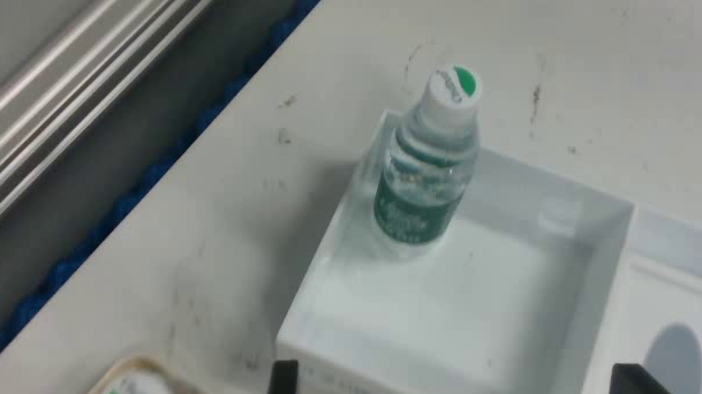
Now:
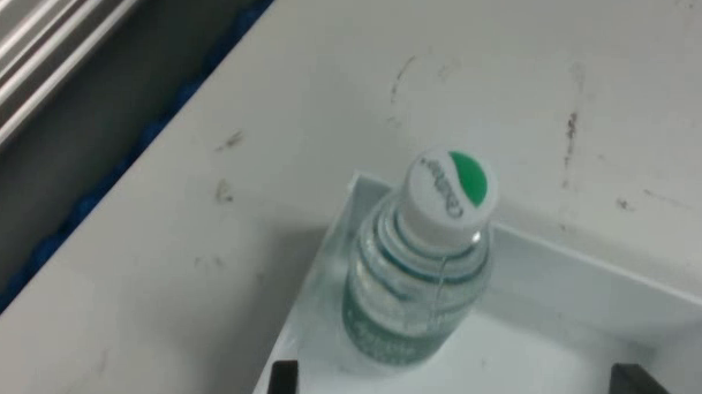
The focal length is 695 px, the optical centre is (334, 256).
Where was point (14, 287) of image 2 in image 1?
[97, 233]
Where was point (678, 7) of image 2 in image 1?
[616, 14]
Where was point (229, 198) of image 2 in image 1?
[288, 141]
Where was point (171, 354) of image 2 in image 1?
[249, 245]
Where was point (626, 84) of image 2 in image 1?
[576, 68]
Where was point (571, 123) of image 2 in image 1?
[535, 94]
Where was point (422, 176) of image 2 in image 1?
[437, 80]
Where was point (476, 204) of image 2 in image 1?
[469, 95]
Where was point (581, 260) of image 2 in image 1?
[539, 171]
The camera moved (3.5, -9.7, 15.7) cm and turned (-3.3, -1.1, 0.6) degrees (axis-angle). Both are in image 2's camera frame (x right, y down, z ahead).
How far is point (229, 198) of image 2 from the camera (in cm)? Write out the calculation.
Same point in image 1: (288, 141)
Lens distortion: small
Corrected for the turn = (288, 141) rotated by (3.3, 1.1, -0.6) degrees = (300, 100)
Parallax in y = 100 − 198 = -98 px
Pixels from centre = 100 − 256 = -156 px
Depth = (focal length × move down − pixels from centre × move ahead) / parallax = (695 × (-9.7) − (-156) × 15.7) / (-98) = (-6741.5 − (-2449.2)) / (-98) = -4292.3 / (-98) = 43.8 cm
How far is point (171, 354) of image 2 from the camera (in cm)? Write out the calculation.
Same point in image 1: (249, 245)
Lens distortion: small
Corrected for the turn = (249, 245) rotated by (3.3, 1.1, -0.6) degrees = (262, 206)
Parallax in y = 206 − 354 = -148 px
Pixels from centre = 206 − 256 = -50 px
Depth = (focal length × move down − pixels from centre × move ahead) / parallax = (695 × (-9.7) − (-50) × 15.7) / (-148) = (-6741.5 − (-785)) / (-148) = -5956.5 / (-148) = 40.2 cm
